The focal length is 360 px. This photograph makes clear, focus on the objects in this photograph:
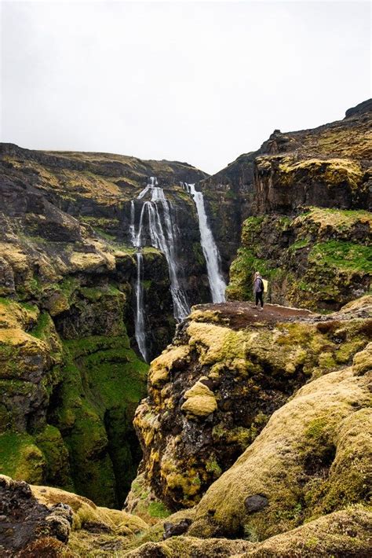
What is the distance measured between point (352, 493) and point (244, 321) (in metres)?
13.9

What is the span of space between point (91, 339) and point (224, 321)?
1921 inches

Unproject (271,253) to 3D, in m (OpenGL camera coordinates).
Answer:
(10.45, 3.10, -43.97)

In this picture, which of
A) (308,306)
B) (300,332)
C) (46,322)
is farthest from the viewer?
(46,322)

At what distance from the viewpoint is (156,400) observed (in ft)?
61.5

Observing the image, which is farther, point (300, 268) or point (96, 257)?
point (96, 257)

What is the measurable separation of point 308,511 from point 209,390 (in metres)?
9.04

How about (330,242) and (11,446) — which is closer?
(330,242)

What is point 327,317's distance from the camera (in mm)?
18578

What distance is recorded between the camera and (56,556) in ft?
23.7

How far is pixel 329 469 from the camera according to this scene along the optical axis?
7.27m

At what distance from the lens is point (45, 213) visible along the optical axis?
6812 centimetres

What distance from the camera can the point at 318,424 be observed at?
8.39 m

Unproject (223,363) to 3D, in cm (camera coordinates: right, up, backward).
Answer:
(171, -387, -1658)

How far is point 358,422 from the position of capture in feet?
23.5

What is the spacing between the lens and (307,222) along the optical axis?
120 feet

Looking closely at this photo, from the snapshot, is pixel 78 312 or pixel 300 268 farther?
pixel 78 312

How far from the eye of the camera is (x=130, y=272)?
3044 inches

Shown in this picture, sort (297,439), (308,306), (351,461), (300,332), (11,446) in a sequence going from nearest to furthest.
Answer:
(351,461)
(297,439)
(300,332)
(308,306)
(11,446)

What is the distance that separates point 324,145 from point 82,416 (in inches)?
1936

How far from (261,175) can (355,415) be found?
45783 millimetres

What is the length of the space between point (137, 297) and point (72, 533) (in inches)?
2758

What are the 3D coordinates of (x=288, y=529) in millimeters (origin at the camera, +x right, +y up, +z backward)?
(1823, -4449, -6438)
